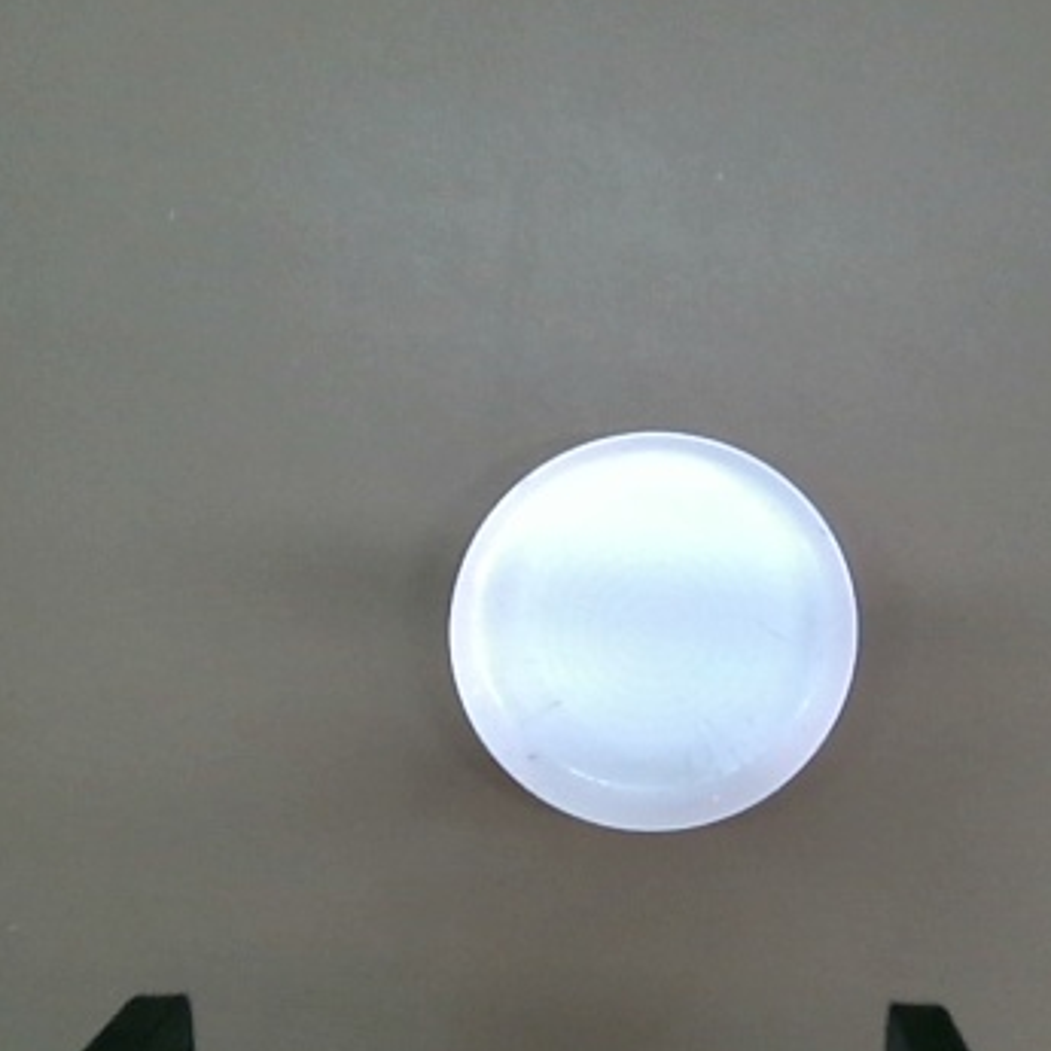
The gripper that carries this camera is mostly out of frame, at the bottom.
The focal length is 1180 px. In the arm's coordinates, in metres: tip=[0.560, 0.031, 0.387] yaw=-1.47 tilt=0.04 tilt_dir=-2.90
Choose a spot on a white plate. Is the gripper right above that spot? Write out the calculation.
White plate: at (653, 598)
Spot straight below the gripper: (592, 601)
Offset right in the image: about 0.028 m
Offset up in the image: about 0.001 m
Image right, in the arm's axes = (cos(yaw), sin(yaw)) = (cos(-1.47), sin(-1.47)) = (0.101, -0.995)
Image up, in the arm's axes = (-sin(yaw), cos(yaw)) = (0.995, 0.101)
Move = offset right * image right + offset up * image up = 0.028 * (0.101, -0.995) + 0.001 * (0.995, 0.101) = (0.004, -0.028) m
New position = tip + move = (0.560, 0.031) + (0.004, -0.028) = (0.564, 0.003) m
Distance to move = sqrt(0.004^2 + (-0.028)^2) = 0.028 m
Lined up (within 0.02 m)? 0.028 >= 0.02, so no
